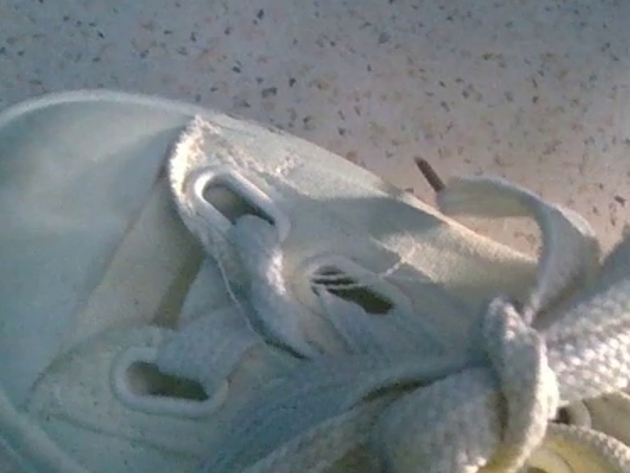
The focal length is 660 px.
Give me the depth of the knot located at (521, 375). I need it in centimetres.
8 cm.

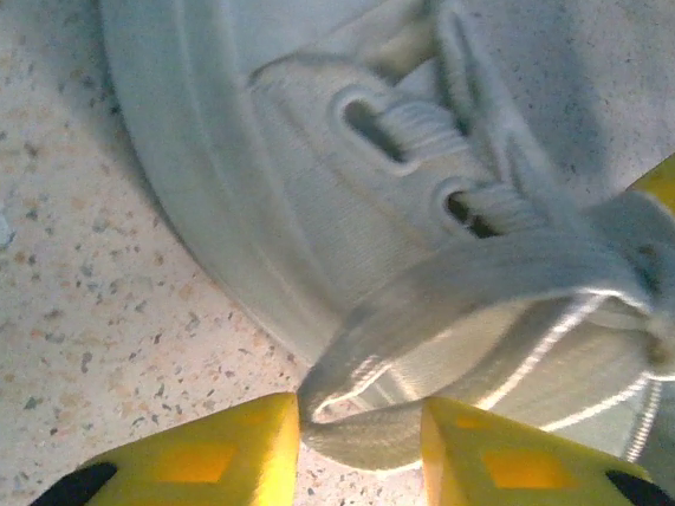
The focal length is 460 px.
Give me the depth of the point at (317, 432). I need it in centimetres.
9 cm.

